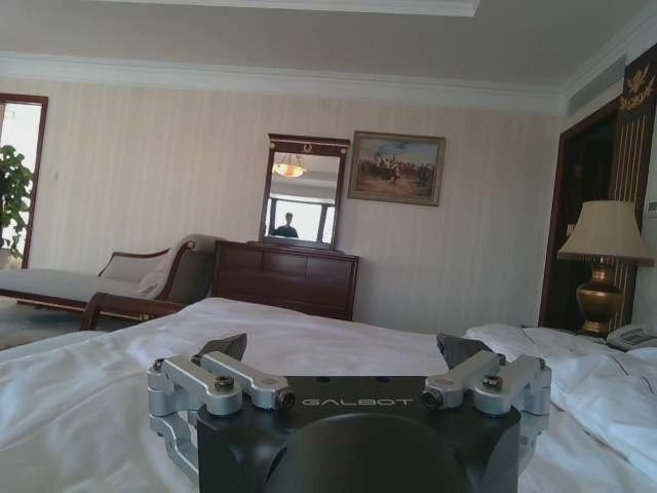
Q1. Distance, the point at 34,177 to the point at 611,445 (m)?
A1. ~4.850m

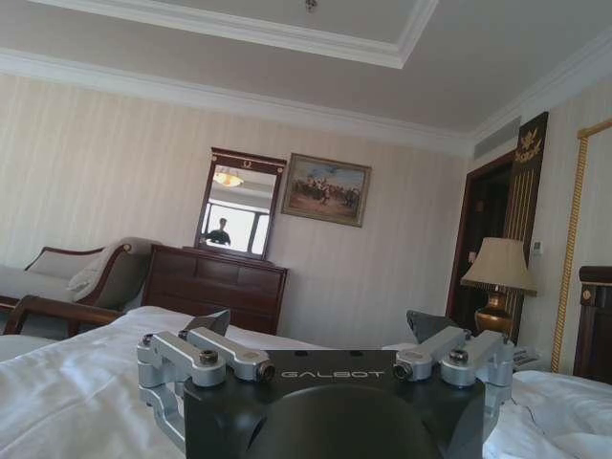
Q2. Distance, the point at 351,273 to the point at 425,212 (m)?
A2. ~0.943m

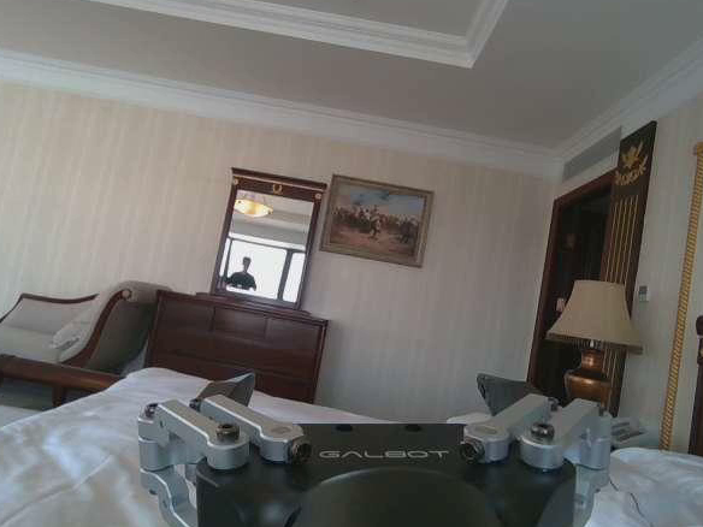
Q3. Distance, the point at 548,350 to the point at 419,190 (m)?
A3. ~1.556m

